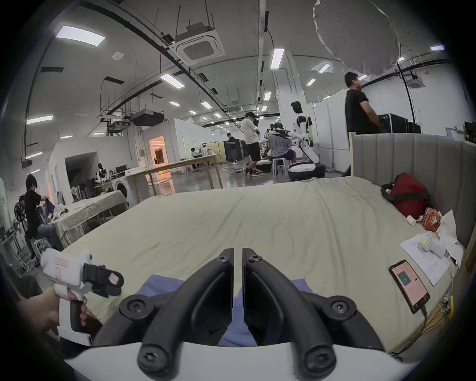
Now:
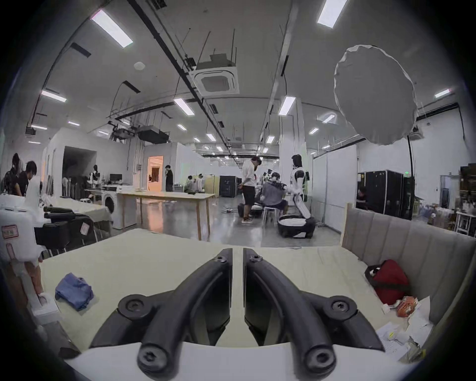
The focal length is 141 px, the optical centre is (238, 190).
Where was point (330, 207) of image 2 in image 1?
[338, 152]
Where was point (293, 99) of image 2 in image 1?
[282, 51]
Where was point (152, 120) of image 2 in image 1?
[143, 104]
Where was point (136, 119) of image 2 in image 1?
[127, 108]
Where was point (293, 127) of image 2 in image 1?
[288, 80]
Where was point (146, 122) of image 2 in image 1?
[138, 108]
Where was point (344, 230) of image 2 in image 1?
[353, 159]
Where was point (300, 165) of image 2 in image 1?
[300, 111]
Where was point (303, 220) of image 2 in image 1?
[313, 165]
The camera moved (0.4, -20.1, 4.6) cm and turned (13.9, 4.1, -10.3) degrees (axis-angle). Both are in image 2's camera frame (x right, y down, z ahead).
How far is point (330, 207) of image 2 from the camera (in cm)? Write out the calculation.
Same point in image 1: (338, 152)
Lens distortion: too large to triangulate
Estimated depth ≈ 277.3 cm
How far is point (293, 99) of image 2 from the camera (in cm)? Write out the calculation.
Same point in image 1: (282, 51)
Lens distortion: too large to triangulate
Estimated depth ≈ 323.9 cm
